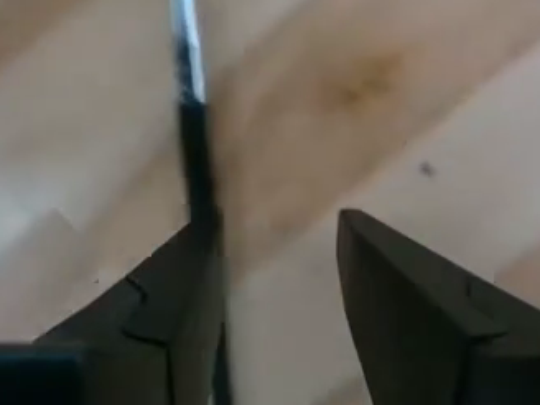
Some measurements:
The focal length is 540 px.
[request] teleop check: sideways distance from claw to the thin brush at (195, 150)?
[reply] Left by 1.9 centimetres
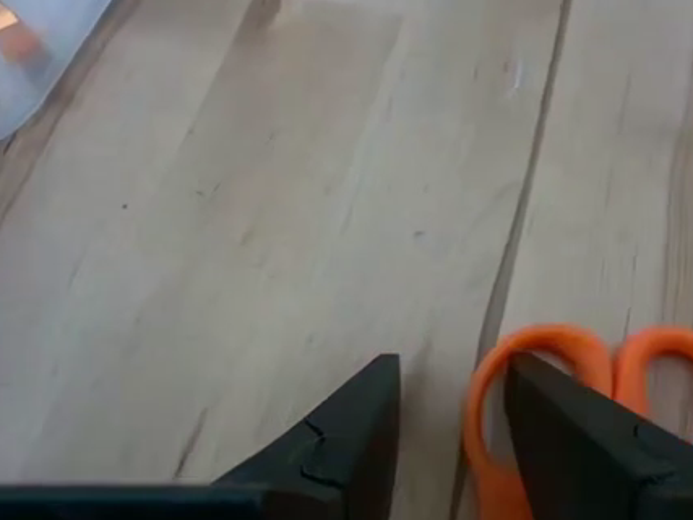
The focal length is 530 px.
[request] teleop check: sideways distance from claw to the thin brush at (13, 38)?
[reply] Left by 10.8 centimetres
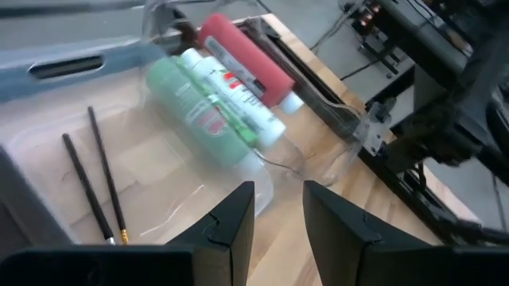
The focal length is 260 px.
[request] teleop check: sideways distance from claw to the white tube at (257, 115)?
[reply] Left by 1.0 centimetres
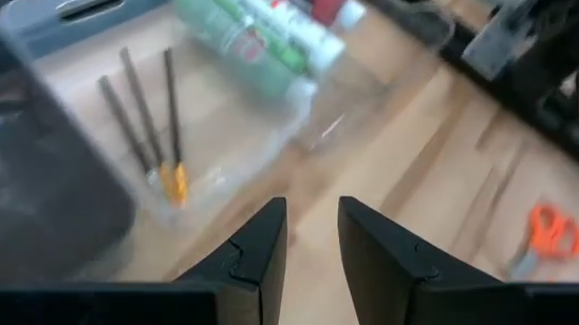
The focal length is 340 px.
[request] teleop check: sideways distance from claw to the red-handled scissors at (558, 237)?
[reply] Right by 26.8 centimetres
